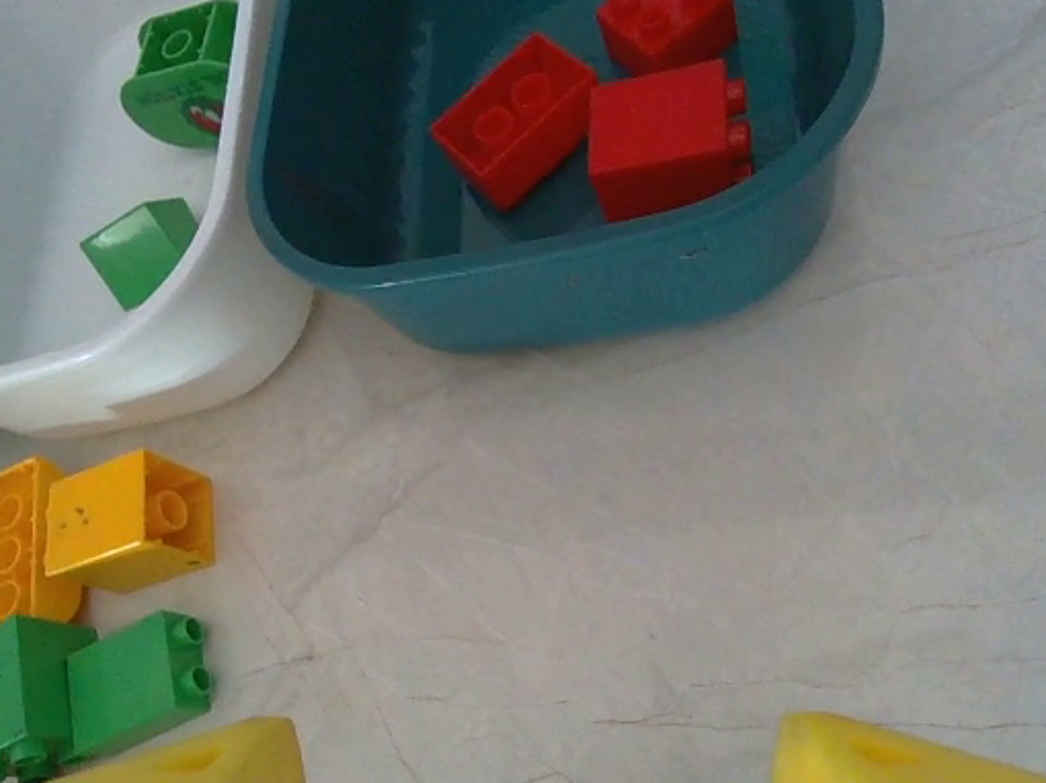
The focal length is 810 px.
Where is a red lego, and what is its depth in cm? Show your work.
Pixel: (519, 121)
Endpoints: (464, 172), (583, 63)
Span in pixels = sqrt((583 - 464)^2 + (172 - 63)^2) = 161 px
Actual span: about 5.0 cm
Depth = focal length * actual span / span in pixels = 810 * 5.0 / 161 = 25.2 cm
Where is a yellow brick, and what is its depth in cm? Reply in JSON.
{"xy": [132, 517], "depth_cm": 24.1}
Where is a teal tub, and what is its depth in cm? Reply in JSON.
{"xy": [359, 203], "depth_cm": 26.3}
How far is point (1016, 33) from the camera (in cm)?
23.1
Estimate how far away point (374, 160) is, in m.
0.28
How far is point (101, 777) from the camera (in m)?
0.07
